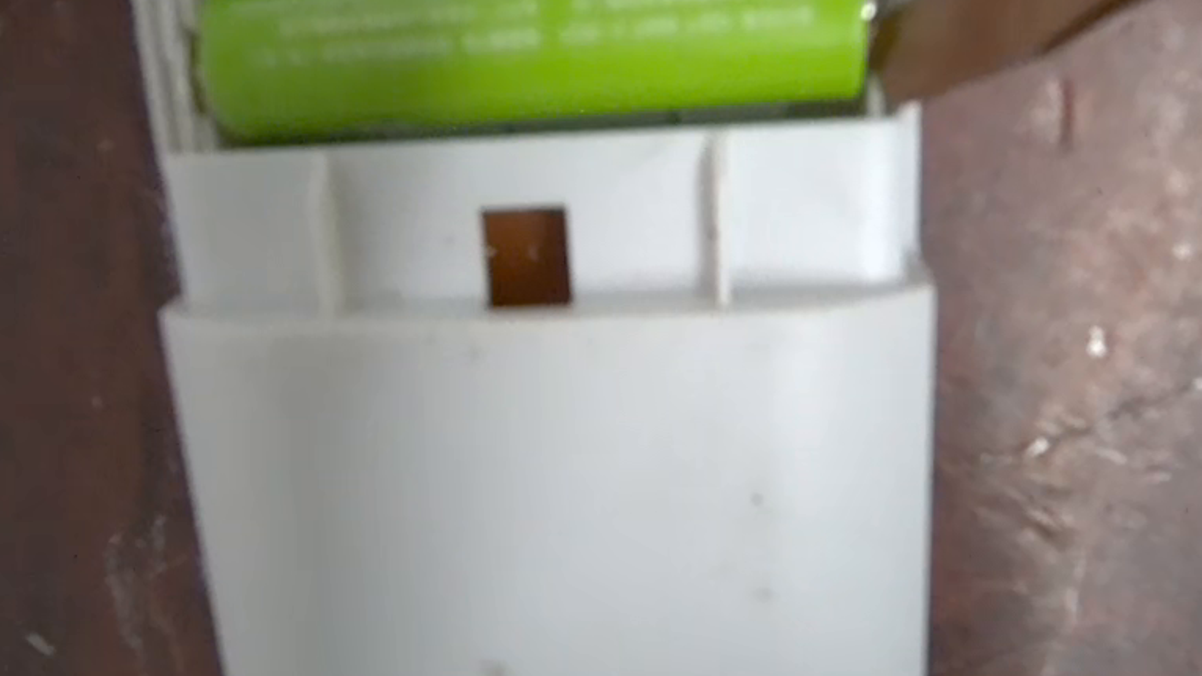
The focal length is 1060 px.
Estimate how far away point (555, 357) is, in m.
0.069
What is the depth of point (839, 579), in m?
0.072
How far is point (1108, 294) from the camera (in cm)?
8.1
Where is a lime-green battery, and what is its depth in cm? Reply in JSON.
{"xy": [393, 47], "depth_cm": 6.6}
